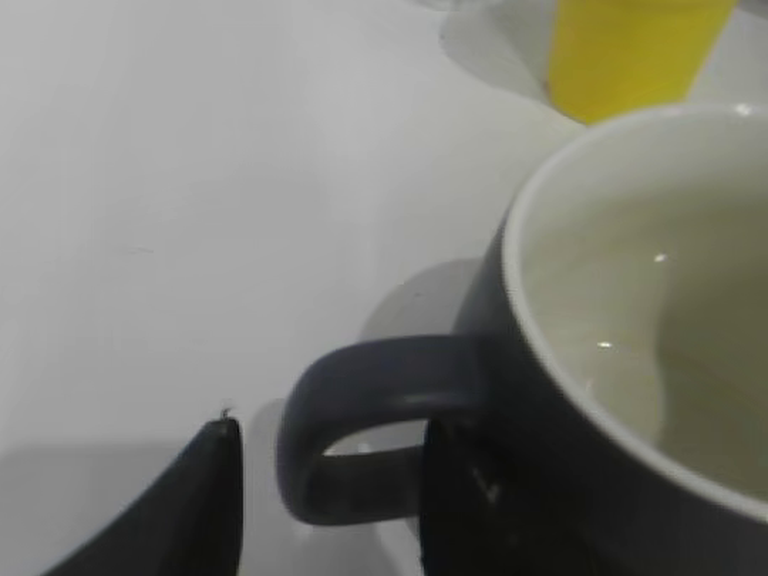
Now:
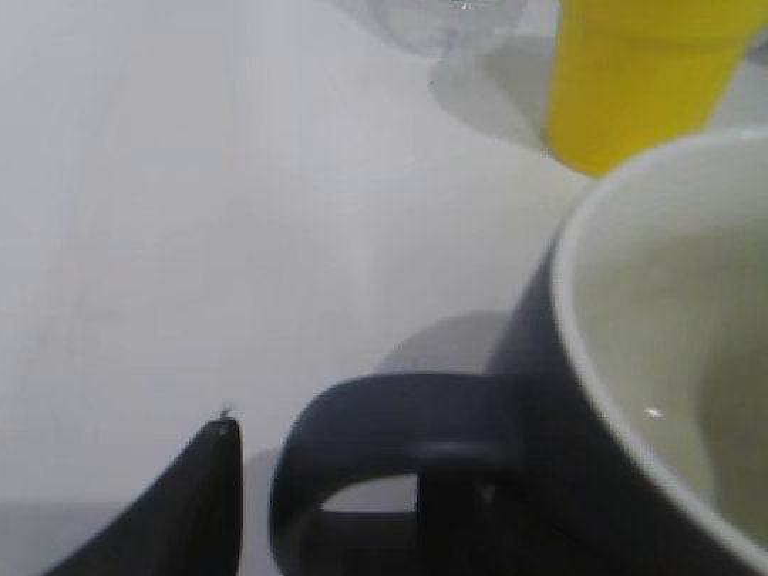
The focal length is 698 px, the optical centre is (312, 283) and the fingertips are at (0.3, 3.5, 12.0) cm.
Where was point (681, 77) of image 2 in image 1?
[669, 36]
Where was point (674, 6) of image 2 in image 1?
out of view
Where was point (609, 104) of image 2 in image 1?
[603, 60]
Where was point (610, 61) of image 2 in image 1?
[603, 22]
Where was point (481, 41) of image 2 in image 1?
out of view
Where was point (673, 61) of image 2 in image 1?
[660, 23]
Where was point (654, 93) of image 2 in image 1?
[644, 51]
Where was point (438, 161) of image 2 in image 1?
[444, 112]
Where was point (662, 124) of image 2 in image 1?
[651, 79]
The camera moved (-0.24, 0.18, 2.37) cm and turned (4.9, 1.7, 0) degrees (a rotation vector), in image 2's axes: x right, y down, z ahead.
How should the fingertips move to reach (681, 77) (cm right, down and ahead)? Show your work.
Match in image 1: (669, 36)
Lens distortion: small
Without the rotation = (669, 36) rotated by (-4.9, -1.7, 0) degrees = (635, 104)
Disparity in x = 635 − 681 = -46 px
Pixels from centre = 635 − 312 = 323 px
Depth = (focal length × move right − pixels from centre × move ahead) / disparity = (698 × (-0.24) − 323 × 2.37) / (-46) = (-167.52 − 765.51) / (-46) = -933.03 / (-46) = 20.3 cm
Right of the camera ≈ 10.6 cm
Down from the camera ≈ -5.9 cm
From the fingertips = (right, down, depth) − fingertips = (10.6, -5.9, 20.3) − (0.3, 3.5, 12.0) = (10.3, -9.4, 8.3) cm
Between the fingers? no
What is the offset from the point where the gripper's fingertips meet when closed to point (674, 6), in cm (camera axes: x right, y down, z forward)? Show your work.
Match in image 1: out of view, so can't triangulate
Depth by eye ≈ 17.7 cm
Right of the camera = (x − centre x) × depth / focal length = (674 − 312) × 17.7 / 698 = 9.2 cm
Down from the camera = (y − centre y) × depth / focal length = (6 − 283) × 17.7 / 698 = -7.0 cm
From the fingertips = (right, down, depth) − fingertips = (9.2, -7.0, 17.7) − (0.3, 3.5, 12.0) = (8.9, -10.5, 5.7) cm
Between the fingers? no
